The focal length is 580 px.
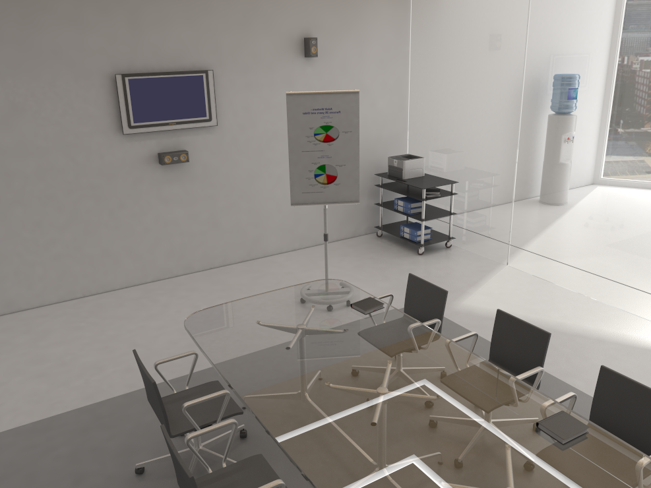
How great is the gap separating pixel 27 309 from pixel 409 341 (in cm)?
421

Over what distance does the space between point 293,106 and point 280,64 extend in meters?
1.61

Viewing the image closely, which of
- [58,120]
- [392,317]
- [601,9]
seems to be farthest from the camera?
[58,120]

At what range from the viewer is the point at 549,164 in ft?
19.8

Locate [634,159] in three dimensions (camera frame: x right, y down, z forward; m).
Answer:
(2.77, -0.76, 5.24)

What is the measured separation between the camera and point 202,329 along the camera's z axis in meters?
3.88

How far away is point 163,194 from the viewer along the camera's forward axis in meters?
6.36

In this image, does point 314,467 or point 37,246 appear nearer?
point 314,467

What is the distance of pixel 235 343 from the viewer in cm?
370

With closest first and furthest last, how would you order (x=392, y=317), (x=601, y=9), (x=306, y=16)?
1. (x=392, y=317)
2. (x=601, y=9)
3. (x=306, y=16)

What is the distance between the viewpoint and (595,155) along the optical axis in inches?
219

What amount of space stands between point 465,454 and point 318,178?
333 centimetres

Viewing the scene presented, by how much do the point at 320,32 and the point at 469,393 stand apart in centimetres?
499

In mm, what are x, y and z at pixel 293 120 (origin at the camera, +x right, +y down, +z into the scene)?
(-294, -1124, 5312)

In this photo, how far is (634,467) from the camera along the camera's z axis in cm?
256

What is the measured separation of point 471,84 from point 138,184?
12.8 ft

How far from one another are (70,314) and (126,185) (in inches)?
56.0

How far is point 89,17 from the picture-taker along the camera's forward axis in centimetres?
552

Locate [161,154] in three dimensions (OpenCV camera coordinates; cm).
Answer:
(-172, -93, 612)

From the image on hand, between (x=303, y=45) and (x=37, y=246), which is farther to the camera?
(x=303, y=45)

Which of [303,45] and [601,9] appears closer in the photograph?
[601,9]

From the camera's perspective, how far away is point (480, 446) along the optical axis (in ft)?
8.91

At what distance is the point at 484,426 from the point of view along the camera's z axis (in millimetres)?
2854
